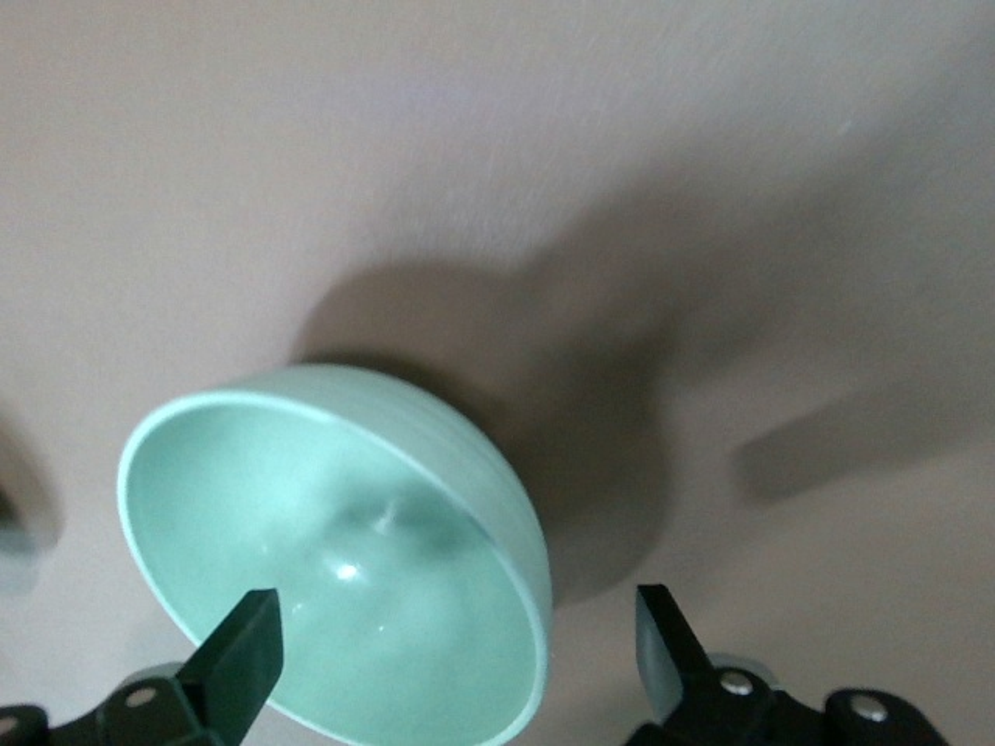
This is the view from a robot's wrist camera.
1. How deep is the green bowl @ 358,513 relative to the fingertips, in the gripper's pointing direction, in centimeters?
Roughly 4.6 cm.
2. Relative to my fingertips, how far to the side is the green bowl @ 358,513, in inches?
Close to 1.5 in left.
